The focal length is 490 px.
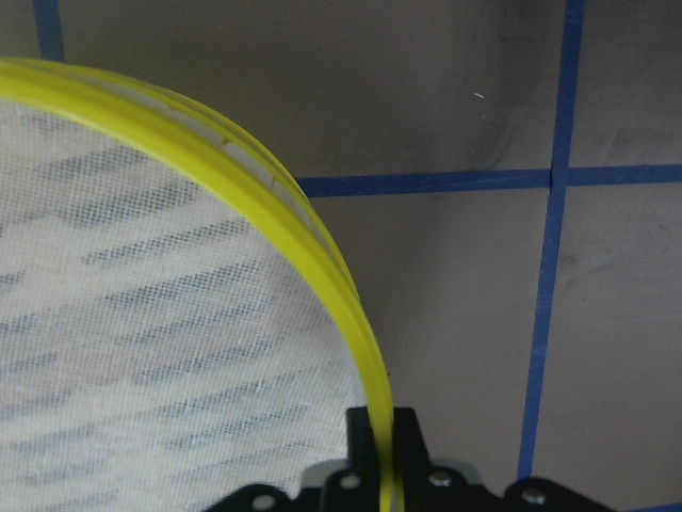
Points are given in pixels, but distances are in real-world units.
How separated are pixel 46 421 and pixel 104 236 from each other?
72 millimetres

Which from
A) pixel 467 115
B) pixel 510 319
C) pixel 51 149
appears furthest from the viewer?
pixel 510 319

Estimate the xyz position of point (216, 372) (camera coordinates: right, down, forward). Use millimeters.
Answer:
(-46, 43, 174)

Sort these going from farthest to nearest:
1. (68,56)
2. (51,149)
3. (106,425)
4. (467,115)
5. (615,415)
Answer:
1. (615,415)
2. (467,115)
3. (68,56)
4. (106,425)
5. (51,149)

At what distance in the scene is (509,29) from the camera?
23.7cm

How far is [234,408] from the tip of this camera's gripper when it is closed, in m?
0.055

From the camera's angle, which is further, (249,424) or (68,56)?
(68,56)

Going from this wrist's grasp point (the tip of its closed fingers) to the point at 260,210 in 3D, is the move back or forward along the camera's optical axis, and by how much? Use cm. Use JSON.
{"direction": "back", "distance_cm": 4.1}

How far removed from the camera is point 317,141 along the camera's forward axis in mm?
238

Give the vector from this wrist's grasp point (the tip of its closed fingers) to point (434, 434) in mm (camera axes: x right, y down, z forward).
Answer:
(41, 49, 136)

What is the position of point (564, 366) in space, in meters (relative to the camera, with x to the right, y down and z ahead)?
(0.131, 0.069, 0.297)

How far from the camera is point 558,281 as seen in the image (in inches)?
11.00

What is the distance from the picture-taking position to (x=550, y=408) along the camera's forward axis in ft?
0.996

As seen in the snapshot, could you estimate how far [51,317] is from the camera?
0.162 meters

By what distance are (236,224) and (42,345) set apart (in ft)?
0.258

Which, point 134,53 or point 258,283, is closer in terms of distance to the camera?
point 258,283

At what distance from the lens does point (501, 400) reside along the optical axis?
0.972 ft

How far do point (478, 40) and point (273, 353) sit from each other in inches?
6.92

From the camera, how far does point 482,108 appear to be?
24.6 centimetres

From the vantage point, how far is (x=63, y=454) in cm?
17.5

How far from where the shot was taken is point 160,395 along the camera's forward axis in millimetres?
175

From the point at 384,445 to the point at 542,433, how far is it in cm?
20.8

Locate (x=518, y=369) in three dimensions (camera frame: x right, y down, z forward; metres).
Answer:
(0.101, 0.069, 0.292)

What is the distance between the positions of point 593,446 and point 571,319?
0.095 m

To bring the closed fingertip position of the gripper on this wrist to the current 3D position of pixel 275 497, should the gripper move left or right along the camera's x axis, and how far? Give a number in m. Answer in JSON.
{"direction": "left", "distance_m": 0.026}

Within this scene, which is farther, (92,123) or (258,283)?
(258,283)

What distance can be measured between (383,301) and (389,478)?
13.0cm
